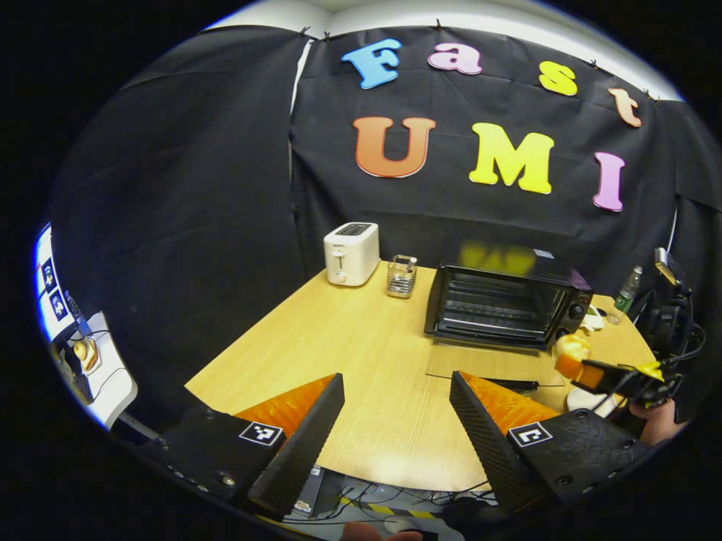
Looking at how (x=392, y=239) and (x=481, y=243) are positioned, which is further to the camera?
(x=392, y=239)

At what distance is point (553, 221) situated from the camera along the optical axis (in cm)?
65.9

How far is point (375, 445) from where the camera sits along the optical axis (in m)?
0.258

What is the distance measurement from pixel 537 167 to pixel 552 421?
3.051ft

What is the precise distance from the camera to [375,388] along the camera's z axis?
362mm

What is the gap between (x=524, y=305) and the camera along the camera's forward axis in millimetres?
466

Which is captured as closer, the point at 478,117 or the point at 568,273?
the point at 568,273

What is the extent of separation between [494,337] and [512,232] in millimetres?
527

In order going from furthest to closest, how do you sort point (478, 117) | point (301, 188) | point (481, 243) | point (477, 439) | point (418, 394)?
point (301, 188) > point (478, 117) > point (481, 243) > point (418, 394) > point (477, 439)

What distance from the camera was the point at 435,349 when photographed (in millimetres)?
441

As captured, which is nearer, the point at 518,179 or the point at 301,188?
the point at 518,179

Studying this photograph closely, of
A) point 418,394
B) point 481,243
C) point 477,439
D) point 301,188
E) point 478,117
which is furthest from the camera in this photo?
point 301,188

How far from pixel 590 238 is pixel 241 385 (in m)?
1.189

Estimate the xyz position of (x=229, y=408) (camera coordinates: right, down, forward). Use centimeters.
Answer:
(-23.7, 25.4, 29.7)

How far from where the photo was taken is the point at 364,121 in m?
0.760

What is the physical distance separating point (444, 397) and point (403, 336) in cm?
18.0

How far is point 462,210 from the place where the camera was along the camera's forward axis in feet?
2.573

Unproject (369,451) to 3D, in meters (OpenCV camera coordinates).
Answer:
(-0.004, 0.288, 0.249)

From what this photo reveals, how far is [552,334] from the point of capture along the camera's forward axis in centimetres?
35.6

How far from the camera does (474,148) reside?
686 mm

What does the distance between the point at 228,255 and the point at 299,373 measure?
573 mm

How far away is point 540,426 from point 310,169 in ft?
3.250

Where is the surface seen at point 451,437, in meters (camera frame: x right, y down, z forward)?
(0.119, 0.282, 0.254)
